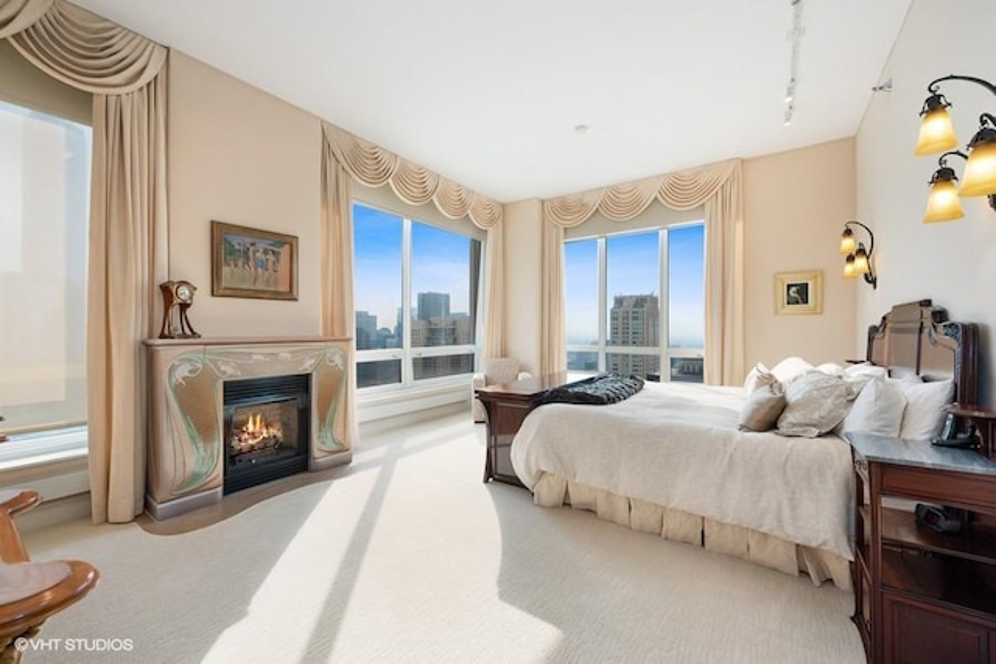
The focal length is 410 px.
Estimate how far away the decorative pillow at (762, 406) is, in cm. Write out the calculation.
Endpoints: (764, 385), (764, 432)
Real size: about 25.7 cm
Size in the image = 432 - 385 = 47 px
Distance = focal length * real size / size in the image = 410 * 25.7 / 47 = 224.2 cm
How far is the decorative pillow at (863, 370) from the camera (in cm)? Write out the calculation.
Endpoints: (844, 370), (887, 369)
Real size: about 26.4 cm
Size in the image = sqrt((887 - 844)^2 + (370 - 369)^2) = 43 px
Distance = focal length * real size / size in the image = 410 * 26.4 / 43 = 251.7 cm
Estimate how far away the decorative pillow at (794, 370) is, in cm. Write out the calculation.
Endpoints: (775, 378), (805, 360)
Real size: about 28.2 cm
Size in the image = sqrt((805 - 775)^2 + (378 - 360)^2) = 35 px
Distance = focal length * real size / size in the image = 410 * 28.2 / 35 = 330.3 cm
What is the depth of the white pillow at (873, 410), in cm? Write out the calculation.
Endpoints: (843, 420), (902, 420)
Real size: about 26.8 cm
Size in the image = 902 - 843 = 59 px
Distance = focal length * real size / size in the image = 410 * 26.8 / 59 = 186.2 cm
